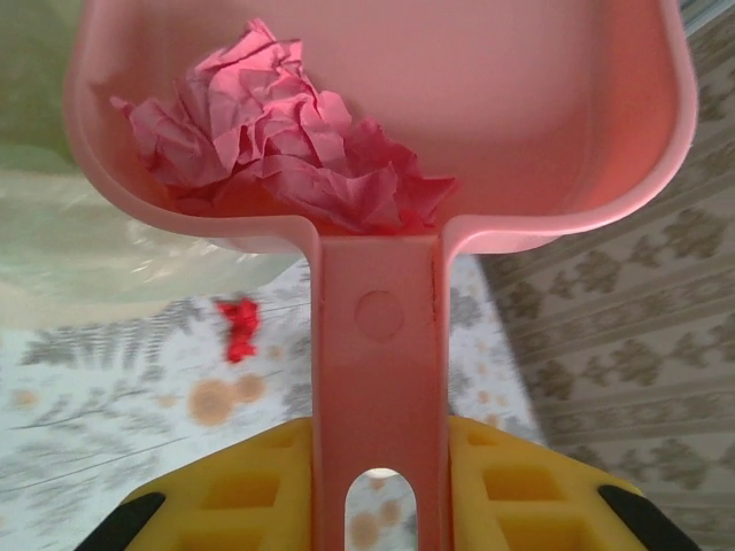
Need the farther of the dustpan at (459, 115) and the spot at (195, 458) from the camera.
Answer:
the spot at (195, 458)
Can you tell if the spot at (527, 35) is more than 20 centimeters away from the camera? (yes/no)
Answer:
no
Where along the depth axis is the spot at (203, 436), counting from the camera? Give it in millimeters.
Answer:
438 millimeters
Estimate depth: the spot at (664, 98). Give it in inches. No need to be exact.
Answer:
4 inches
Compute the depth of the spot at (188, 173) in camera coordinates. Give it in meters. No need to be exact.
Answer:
0.12 meters
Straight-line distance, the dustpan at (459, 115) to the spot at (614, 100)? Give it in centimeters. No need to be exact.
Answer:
4 centimeters
